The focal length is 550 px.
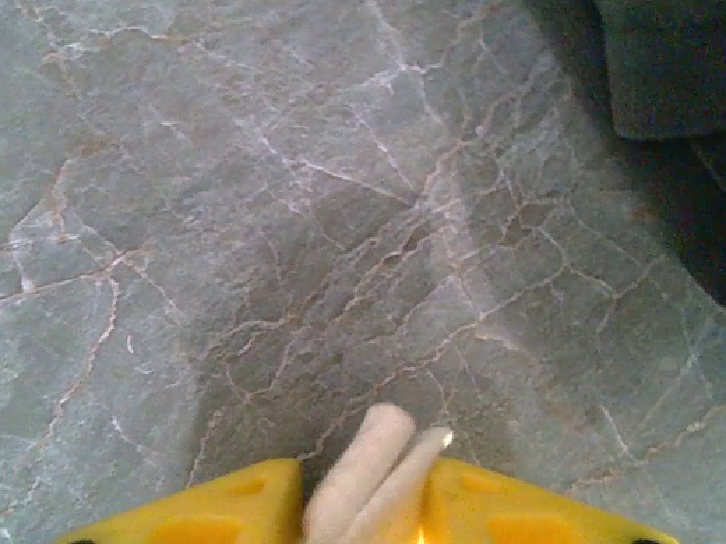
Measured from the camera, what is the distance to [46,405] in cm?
9.3

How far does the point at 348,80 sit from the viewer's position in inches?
3.68

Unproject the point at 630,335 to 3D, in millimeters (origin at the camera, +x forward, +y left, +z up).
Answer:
(96, -47, -11)

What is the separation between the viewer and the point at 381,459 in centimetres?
8.9

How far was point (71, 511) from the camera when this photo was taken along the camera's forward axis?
0.094 metres

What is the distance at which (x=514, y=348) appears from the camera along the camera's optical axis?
9.6cm

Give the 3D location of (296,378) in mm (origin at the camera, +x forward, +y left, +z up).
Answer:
(95, 12, -19)

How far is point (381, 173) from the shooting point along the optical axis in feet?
0.309

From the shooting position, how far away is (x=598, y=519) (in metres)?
0.068

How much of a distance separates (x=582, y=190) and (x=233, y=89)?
6.3 cm

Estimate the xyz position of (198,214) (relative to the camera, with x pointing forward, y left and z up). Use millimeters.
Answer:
(93, 28, 10)

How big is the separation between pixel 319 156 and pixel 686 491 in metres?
0.089

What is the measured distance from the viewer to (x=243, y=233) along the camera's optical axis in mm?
94

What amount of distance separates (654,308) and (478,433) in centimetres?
3.8

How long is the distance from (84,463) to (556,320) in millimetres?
86

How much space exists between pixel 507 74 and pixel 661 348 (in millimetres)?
55

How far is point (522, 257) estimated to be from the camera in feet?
0.313

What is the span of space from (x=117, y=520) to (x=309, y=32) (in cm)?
8.0
